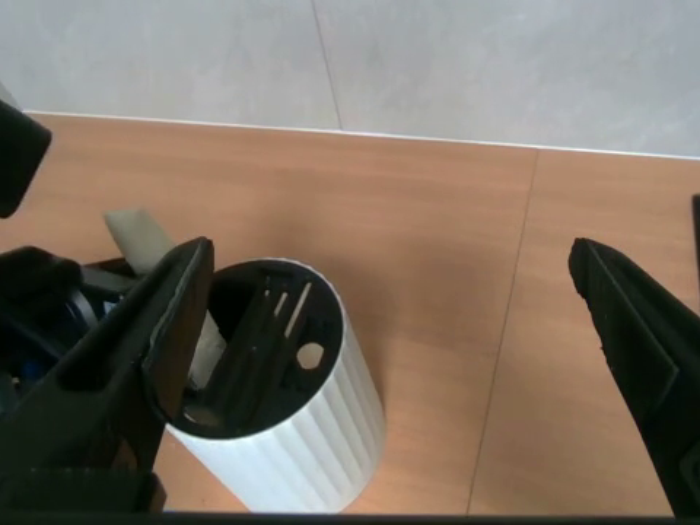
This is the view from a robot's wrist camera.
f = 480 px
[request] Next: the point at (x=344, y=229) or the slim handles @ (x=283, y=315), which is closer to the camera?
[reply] Closer: the slim handles @ (x=283, y=315)
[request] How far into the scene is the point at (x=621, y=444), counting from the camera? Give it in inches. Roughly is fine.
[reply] Approximately 18 in.
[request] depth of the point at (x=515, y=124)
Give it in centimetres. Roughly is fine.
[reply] About 72 cm from the camera.
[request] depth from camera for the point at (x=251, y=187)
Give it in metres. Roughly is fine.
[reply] I'd say 0.81 m.
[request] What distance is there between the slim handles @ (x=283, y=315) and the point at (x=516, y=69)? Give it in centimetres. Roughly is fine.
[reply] About 51 cm.
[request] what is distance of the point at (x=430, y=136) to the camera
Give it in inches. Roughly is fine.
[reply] The point at (x=430, y=136) sits about 31 in away.
